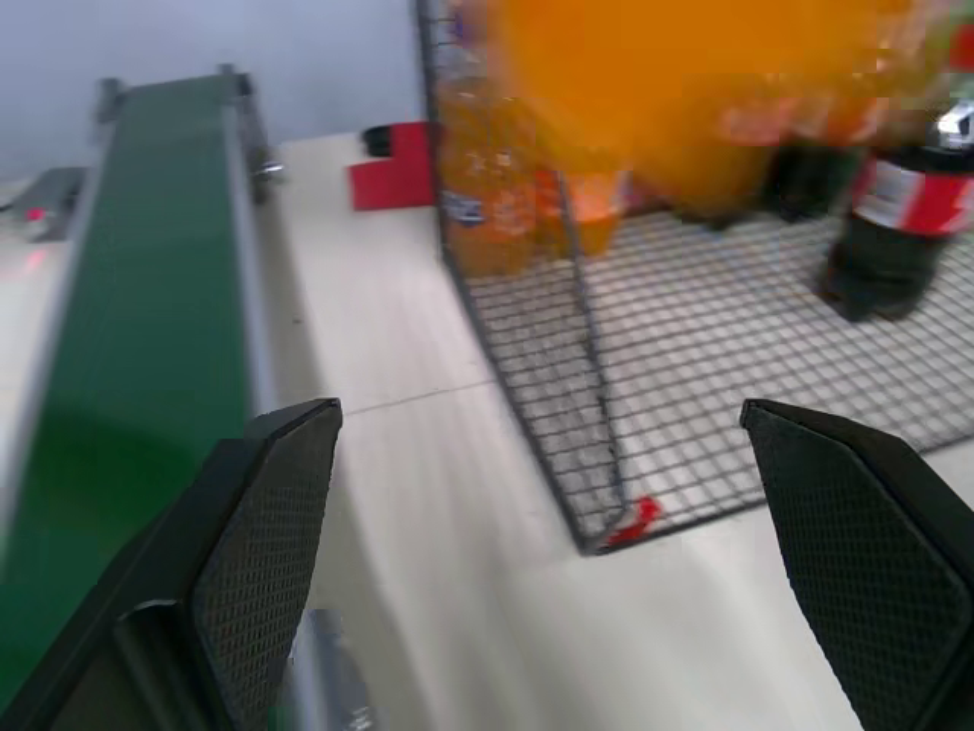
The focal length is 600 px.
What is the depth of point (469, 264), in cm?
40.8
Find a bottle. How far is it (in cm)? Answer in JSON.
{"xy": [915, 189], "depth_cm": 30.8}
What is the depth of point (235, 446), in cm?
7.5
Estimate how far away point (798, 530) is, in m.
0.086
